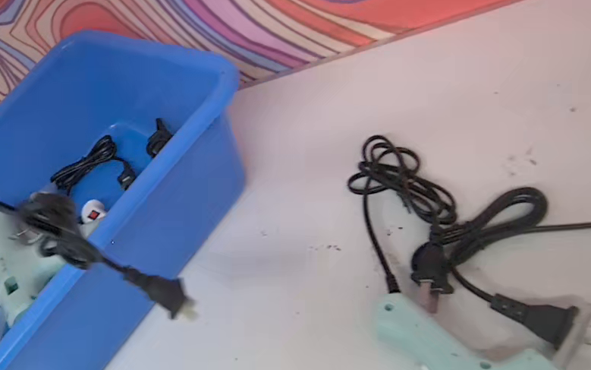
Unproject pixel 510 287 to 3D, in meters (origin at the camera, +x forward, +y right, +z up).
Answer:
(0.403, 0.140, -0.067)

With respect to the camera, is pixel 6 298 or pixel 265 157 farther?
pixel 265 157

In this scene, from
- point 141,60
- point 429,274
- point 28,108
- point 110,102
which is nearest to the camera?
point 429,274

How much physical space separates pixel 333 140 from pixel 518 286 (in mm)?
206

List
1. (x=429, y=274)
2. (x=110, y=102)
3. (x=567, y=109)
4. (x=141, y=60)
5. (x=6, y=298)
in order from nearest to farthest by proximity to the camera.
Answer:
(x=429, y=274) → (x=6, y=298) → (x=567, y=109) → (x=141, y=60) → (x=110, y=102)

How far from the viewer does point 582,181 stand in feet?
1.442

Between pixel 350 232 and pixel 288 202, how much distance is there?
7.0cm

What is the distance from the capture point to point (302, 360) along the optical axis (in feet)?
1.323

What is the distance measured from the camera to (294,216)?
491 mm

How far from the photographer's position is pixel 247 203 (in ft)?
1.699

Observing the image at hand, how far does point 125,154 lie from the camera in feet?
2.031

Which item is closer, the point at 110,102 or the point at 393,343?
the point at 393,343

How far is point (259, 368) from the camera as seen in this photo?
1.333 ft

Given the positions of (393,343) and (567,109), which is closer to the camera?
(393,343)

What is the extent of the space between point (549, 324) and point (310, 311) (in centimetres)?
15.4

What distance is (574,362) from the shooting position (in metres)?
0.365

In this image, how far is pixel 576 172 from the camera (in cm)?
44.5

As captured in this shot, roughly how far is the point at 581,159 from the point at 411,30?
0.802 feet

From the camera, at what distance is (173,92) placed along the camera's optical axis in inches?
20.53

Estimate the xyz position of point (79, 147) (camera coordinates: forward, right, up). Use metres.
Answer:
(0.632, -0.288, 0.048)

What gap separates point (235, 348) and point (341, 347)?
3.33 inches

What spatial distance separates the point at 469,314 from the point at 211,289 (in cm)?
20.5

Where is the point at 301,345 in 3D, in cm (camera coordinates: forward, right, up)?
(41.2, 0.0, -11.7)
